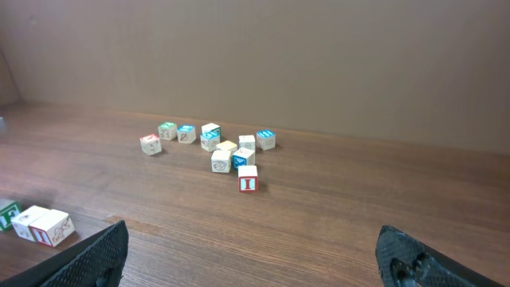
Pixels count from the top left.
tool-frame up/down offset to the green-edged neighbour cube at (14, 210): 6 inches down.
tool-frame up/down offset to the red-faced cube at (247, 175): 6 inches down.
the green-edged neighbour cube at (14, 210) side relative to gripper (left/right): Left.
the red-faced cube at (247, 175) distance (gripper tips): 12 inches.
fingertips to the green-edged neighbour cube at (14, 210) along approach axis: 8 inches.
